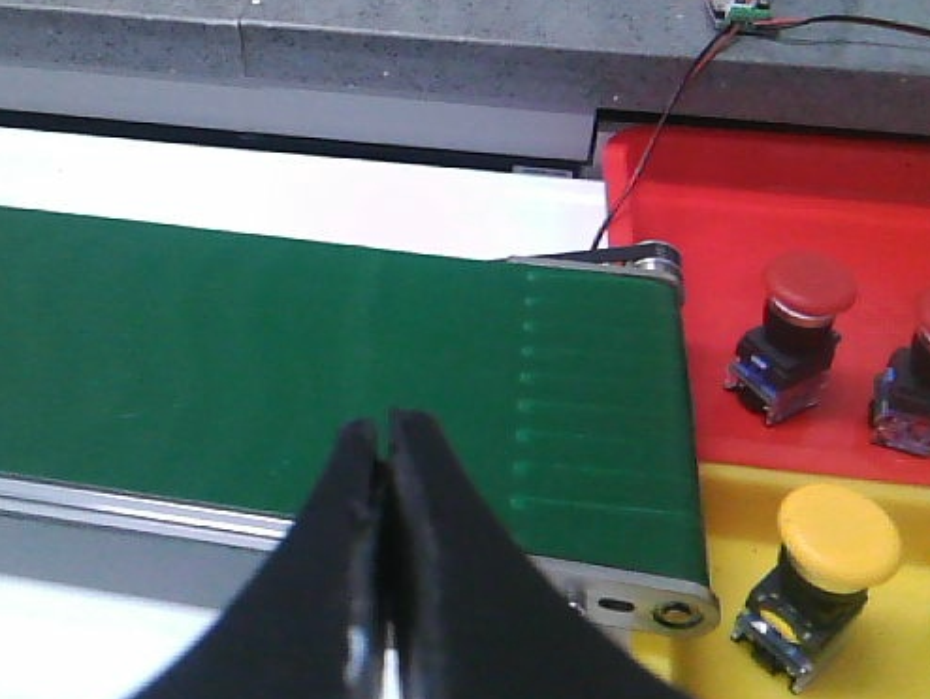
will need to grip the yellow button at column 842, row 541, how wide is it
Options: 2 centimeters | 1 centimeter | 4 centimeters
4 centimeters
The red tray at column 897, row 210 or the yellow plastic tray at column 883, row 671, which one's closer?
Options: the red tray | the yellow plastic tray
the yellow plastic tray
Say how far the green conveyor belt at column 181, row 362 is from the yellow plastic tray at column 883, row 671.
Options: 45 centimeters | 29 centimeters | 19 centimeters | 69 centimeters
29 centimeters
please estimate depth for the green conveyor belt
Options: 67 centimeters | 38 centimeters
38 centimeters
